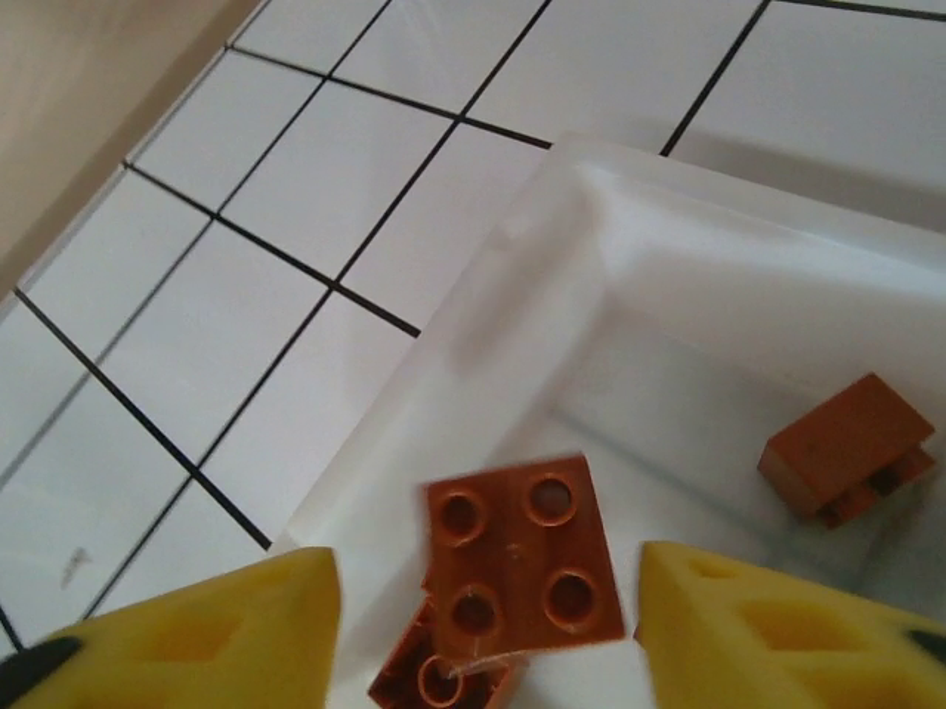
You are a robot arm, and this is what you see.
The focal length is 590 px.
In this photo, the way the orange-brown brick at column 849, row 451 must go, left or right, to reach the white tray at column 658, row 309 is left.
Sliding the white tray at column 658, row 309 over to the orange-brown brick at column 849, row 451 would move it in the image in this vertical direction: down.
